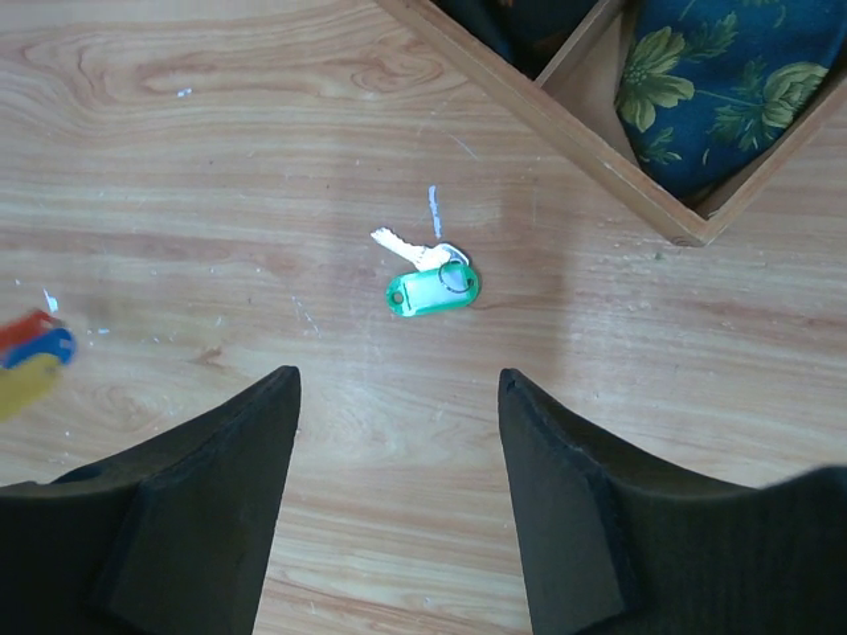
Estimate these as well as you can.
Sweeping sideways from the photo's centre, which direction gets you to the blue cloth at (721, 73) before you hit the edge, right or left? Right
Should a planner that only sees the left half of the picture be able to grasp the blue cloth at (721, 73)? No
